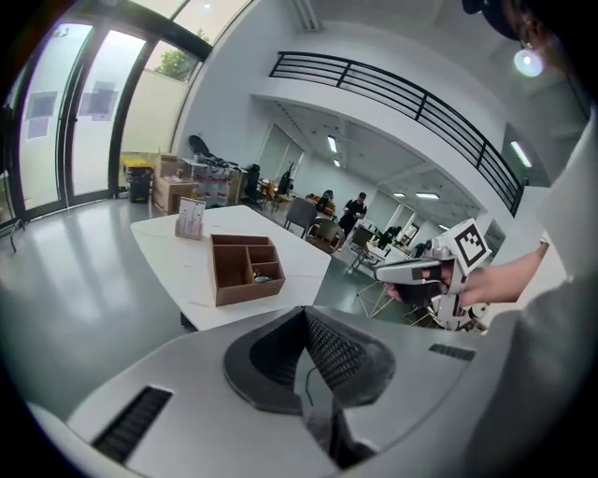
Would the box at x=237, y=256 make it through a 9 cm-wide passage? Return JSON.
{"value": false}
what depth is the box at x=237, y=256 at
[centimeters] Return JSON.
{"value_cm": 39.0}
